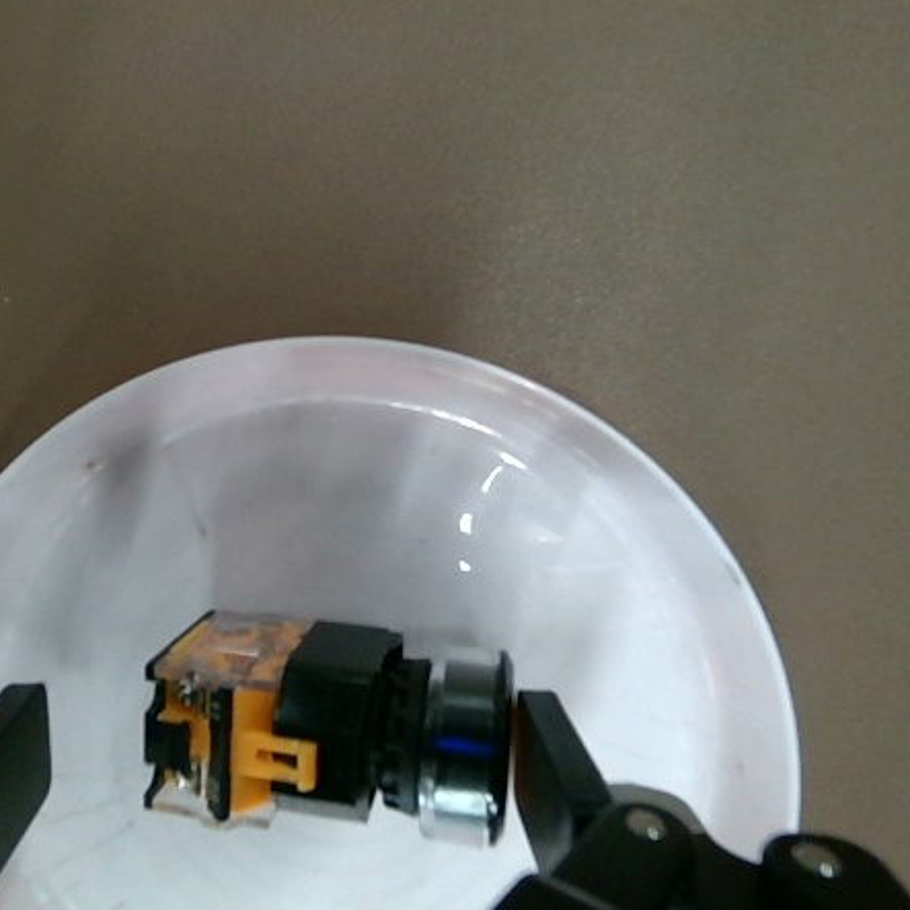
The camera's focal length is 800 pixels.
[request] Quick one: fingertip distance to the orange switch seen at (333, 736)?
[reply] 0.026 m
